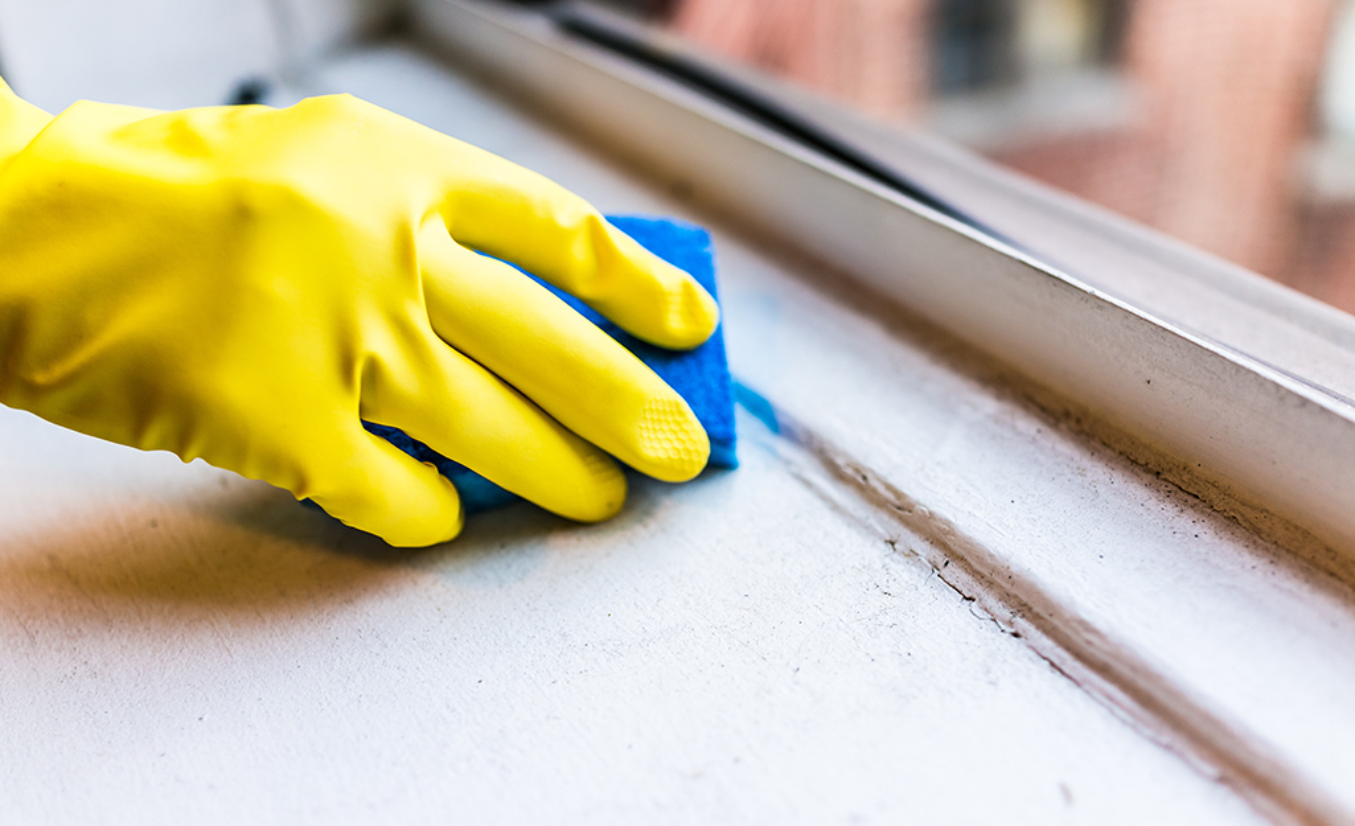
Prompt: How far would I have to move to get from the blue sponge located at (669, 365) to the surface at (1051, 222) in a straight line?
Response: roughly 13.9cm

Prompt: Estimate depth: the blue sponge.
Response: It's roughly 27.3cm from the lens.

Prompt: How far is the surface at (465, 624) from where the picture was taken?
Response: 25.1cm, roughly.

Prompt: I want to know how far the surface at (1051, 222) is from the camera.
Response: That's 33.6cm.

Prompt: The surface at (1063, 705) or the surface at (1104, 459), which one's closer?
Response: I'd say the surface at (1063, 705).

